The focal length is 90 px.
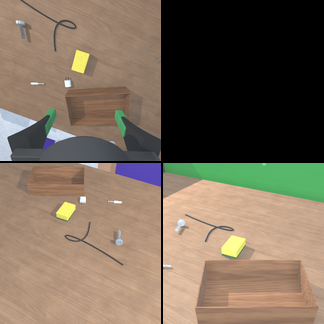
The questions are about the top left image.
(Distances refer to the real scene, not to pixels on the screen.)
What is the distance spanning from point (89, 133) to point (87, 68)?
1.294 ft

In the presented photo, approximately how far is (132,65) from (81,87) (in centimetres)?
24.7

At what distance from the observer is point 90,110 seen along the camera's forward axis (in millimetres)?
478

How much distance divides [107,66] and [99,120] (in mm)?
272

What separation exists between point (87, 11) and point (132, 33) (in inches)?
7.65

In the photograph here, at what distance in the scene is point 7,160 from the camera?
1.820 metres

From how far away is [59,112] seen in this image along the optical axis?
0.513 meters

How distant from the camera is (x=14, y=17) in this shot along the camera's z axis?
0.383 m

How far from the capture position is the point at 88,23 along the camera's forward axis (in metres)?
0.353

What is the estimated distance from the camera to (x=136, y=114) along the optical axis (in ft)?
1.493

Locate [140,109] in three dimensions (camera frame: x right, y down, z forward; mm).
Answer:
(310, 150, 442)

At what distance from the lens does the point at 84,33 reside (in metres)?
0.366

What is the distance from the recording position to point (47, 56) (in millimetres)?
417

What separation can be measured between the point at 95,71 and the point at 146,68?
22.0cm

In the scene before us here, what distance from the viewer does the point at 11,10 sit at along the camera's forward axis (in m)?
0.376

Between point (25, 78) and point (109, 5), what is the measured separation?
0.486 m

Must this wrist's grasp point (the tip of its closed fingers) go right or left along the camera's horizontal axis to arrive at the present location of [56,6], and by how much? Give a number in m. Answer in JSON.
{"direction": "left", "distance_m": 0.097}

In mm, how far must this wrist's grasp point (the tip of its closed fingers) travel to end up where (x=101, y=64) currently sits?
313

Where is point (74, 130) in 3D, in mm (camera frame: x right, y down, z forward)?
(-36, 303, 543)

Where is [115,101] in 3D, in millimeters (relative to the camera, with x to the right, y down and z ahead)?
(177, 108, 443)
